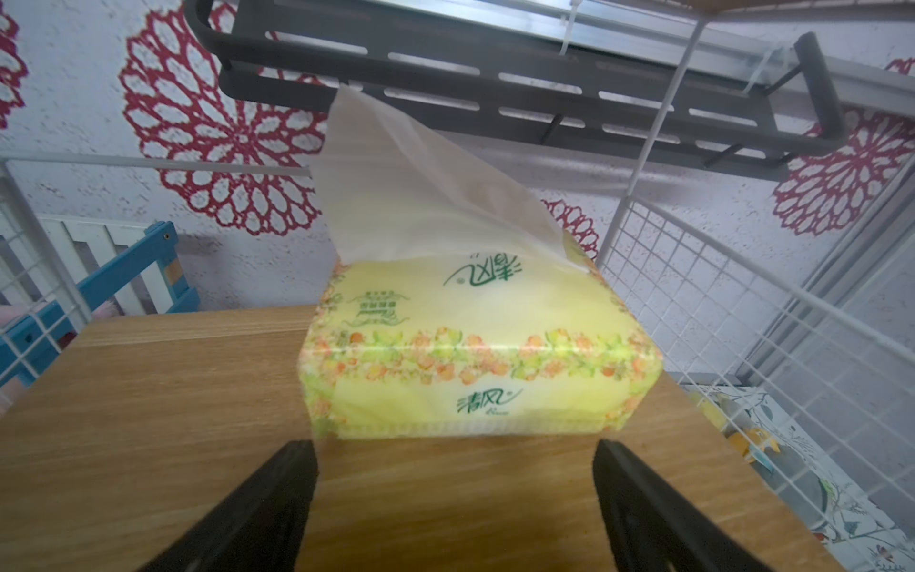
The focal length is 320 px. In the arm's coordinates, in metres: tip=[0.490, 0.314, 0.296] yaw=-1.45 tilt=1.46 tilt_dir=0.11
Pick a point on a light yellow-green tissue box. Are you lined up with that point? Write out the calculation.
Light yellow-green tissue box: at (478, 344)
Going straight down, the gripper lands at: (445, 507)
Gap right in the image: about 0.004 m
Gap up in the image: about 0.027 m
Image right, in the arm's axes = (cos(yaw), sin(yaw)) = (cos(-1.45), sin(-1.45)) = (0.121, -0.993)
Image up, in the arm's axes = (-sin(yaw), cos(yaw)) = (0.993, 0.121)
Move = gap right * image right + gap up * image up = 0.004 * (0.121, -0.993) + 0.027 * (0.993, 0.121) = (0.027, -0.001) m
New position = tip + move = (0.490, 0.314) + (0.027, -0.001) = (0.517, 0.313) m
Distance to move = sqrt(0.027^2 + (-0.001)^2) = 0.027 m
Lined up (within 0.02 m)? 0.027 >= 0.02, so no
